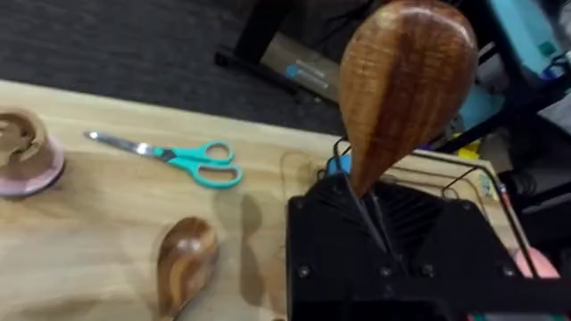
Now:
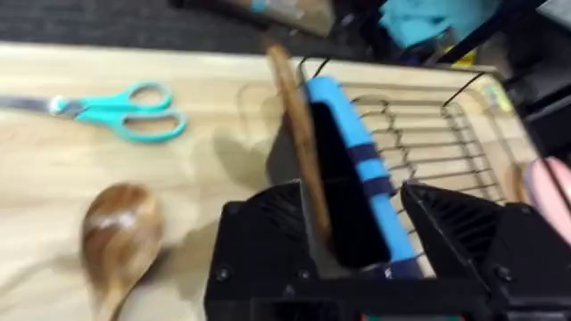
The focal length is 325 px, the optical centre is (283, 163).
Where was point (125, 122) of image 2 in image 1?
[199, 170]
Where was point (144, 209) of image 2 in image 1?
[205, 239]
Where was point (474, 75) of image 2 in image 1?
[469, 168]
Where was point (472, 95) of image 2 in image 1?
[468, 184]
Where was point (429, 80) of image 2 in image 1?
[434, 166]
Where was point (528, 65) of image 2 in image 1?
[529, 160]
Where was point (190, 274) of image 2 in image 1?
[231, 297]
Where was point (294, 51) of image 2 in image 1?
[315, 116]
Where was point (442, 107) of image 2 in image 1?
[442, 190]
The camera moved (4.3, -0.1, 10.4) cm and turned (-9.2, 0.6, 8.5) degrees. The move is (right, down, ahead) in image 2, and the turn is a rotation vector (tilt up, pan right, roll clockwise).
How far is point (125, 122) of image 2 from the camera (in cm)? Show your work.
Match in image 1: (199, 170)
Lens distortion: small
Without the rotation = (199, 170) rotated by (9.2, -0.6, -8.5) degrees = (193, 130)
Shift in x = 193 − 125 = 68 px
Pixels from centre = 193 − 283 = -90 px
Depth = (focal length × move right − pixels from centre × move ahead) ÷ shift = (325 × 4.3 − (-90) × 10.4) ÷ 68 = (1397.5 − (-936)) ÷ 68 = 2333.5 ÷ 68 = 34.3 cm
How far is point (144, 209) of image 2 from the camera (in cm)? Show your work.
Match in image 1: (205, 239)
Lens distortion: small
Without the rotation = (205, 239) rotated by (9.2, -0.6, -8.5) degrees = (212, 196)
Shift in x = 212 − 144 = 68 px
Pixels from centre = 212 − 283 = -71 px
Depth = (focal length × move right − pixels from centre × move ahead) ÷ shift = (325 × 4.3 − (-71) × 10.4) ÷ 68 = (1397.5 − (-738.4)) ÷ 68 = 2135.9 ÷ 68 = 31.4 cm
